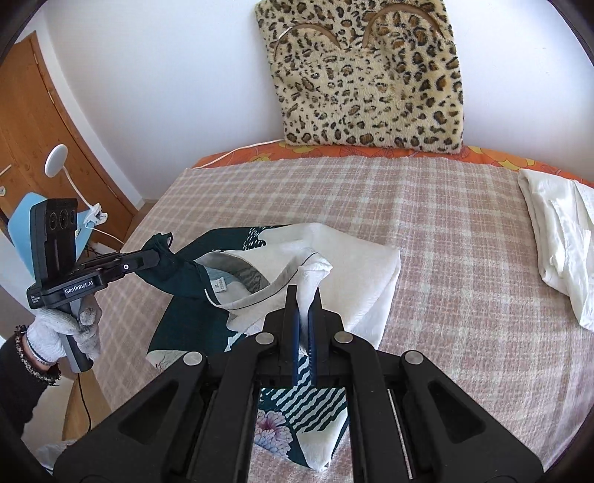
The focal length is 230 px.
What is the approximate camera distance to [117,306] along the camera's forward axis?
33.7cm

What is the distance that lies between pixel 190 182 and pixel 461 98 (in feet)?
2.093

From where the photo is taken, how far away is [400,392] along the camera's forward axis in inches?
2.35

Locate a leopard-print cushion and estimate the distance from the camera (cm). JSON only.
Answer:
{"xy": [371, 74], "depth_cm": 30.9}

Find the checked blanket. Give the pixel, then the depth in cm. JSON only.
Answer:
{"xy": [446, 223], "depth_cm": 23.6}

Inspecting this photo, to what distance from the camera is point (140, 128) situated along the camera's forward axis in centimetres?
82.9

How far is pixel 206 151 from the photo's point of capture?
0.771m

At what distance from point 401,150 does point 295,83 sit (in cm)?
24.3

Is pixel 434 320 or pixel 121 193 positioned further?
pixel 121 193

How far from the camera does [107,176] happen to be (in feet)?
4.133

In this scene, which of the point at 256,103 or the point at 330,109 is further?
the point at 256,103

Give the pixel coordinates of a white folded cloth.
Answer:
(557, 245)

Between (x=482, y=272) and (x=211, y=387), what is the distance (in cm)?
25.4

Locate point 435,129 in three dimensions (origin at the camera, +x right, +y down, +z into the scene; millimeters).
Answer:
(226, -175, 303)

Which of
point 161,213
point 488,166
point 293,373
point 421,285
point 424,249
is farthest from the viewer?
point 161,213

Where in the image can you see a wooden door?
(41, 149)

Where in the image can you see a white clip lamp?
(58, 160)

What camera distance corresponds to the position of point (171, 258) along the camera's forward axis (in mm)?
216

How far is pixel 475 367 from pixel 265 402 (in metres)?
0.192

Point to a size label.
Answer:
(219, 287)

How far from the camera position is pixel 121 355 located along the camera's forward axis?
0.828 ft

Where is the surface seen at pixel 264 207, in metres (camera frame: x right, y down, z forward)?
(-0.056, -0.044, 0.361)

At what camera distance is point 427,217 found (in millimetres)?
252
